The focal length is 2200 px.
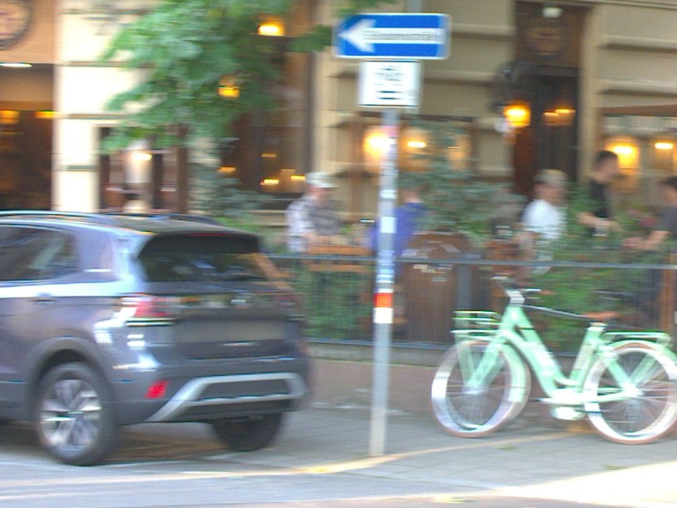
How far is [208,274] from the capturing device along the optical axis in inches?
548

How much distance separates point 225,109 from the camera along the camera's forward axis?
1812cm

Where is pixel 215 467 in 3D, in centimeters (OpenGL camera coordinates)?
(-79, -135, -1402)

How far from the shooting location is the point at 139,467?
1384 cm

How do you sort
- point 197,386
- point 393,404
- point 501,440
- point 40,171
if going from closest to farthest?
point 197,386
point 501,440
point 393,404
point 40,171

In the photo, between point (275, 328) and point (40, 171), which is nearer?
point (275, 328)

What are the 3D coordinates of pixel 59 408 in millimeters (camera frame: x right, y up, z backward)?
(-1753, -968, -13895)

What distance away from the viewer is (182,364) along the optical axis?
13.4m

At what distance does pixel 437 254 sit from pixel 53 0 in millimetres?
5749

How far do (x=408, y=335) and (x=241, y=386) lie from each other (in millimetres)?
4144

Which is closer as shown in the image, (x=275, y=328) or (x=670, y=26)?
(x=275, y=328)

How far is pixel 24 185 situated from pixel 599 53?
7.44 meters

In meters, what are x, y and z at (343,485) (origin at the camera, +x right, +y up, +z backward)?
(0.03, -1.37, -13.13)

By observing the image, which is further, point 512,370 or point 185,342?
point 512,370

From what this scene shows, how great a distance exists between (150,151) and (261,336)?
4.43 m

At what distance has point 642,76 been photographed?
77.6 ft

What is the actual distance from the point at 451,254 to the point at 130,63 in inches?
113

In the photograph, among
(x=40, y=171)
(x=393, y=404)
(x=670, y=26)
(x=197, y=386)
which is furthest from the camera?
(x=40, y=171)

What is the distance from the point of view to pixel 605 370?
15193 mm

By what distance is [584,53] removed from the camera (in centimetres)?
2353

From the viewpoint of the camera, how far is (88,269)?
1400cm

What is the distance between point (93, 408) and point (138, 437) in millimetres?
330

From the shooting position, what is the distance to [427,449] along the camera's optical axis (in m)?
14.9
